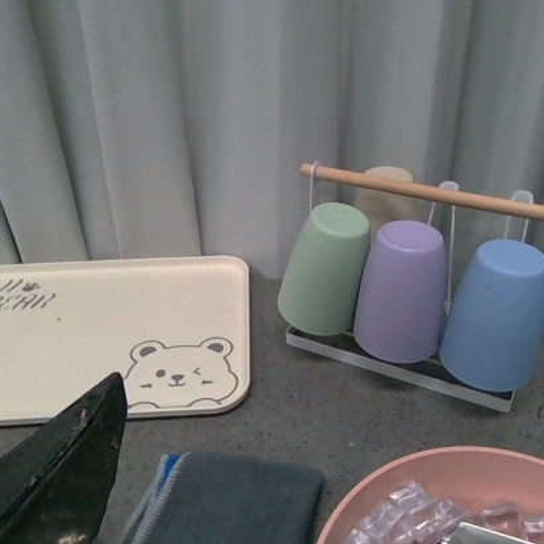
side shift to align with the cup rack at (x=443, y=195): 135 millimetres right
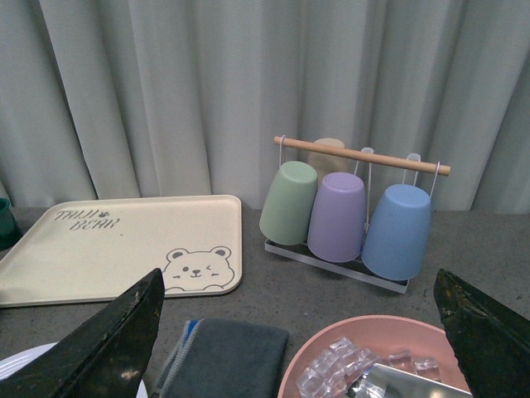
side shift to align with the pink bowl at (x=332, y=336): 55 millimetres right
